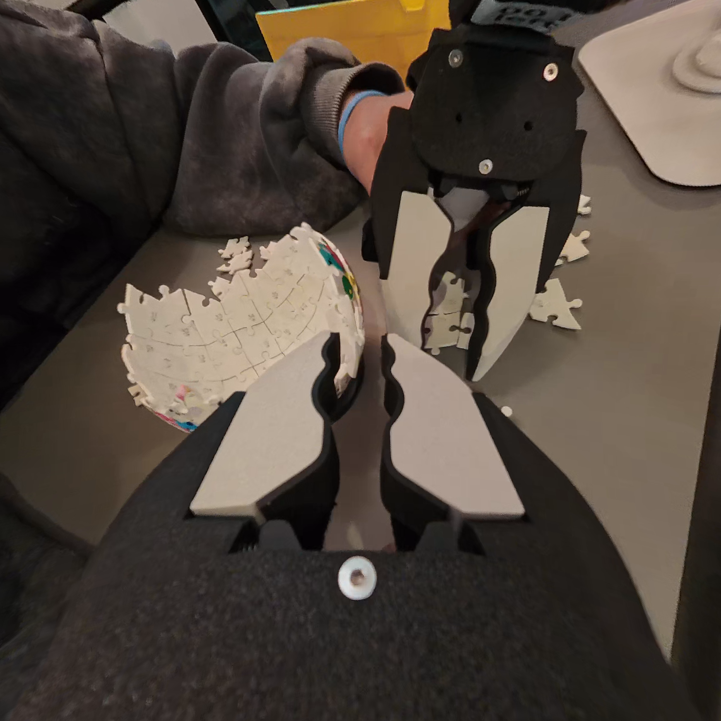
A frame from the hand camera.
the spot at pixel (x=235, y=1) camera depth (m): 2.378
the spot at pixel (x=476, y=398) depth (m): 0.092
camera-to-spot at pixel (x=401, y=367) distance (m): 0.104
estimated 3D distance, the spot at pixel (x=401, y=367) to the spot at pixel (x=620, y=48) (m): 0.398
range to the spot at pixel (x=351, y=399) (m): 0.213
